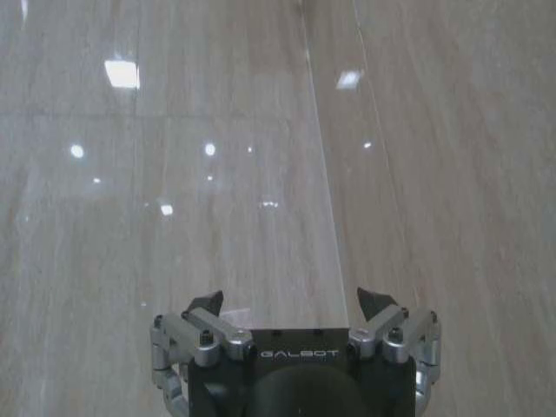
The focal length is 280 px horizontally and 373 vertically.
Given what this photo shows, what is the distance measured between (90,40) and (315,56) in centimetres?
58.0

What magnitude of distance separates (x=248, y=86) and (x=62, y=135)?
44.0 centimetres

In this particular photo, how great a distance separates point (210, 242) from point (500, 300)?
19.09 inches

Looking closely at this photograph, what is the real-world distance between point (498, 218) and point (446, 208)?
6.3 centimetres

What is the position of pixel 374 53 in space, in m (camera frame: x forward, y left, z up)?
(0.467, -0.161, 0.205)

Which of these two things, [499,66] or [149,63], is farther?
[149,63]

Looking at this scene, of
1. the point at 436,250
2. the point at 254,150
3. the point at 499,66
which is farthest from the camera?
the point at 254,150

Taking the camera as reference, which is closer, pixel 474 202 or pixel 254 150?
pixel 474 202

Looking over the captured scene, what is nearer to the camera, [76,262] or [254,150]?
[76,262]

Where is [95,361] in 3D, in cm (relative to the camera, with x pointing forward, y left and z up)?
(48.1, 32.3, -19.2)

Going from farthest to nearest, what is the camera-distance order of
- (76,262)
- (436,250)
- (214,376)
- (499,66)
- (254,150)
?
(254,150) → (76,262) → (436,250) → (499,66) → (214,376)

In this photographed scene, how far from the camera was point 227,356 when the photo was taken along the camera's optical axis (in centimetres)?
11.8

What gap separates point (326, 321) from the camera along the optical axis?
1.847 feet

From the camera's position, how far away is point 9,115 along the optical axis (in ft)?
1.984

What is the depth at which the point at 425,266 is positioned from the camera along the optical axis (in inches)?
14.52

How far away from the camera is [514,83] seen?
0.820 feet

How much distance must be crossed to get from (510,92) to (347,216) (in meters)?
0.353

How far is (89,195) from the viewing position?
1.909 feet

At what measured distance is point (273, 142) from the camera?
2.285 ft

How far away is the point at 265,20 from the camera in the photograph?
2.735 ft

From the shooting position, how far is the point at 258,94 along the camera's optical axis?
0.740m

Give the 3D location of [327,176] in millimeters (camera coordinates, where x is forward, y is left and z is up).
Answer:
(677, -115, 70)

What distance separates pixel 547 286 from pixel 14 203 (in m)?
0.821
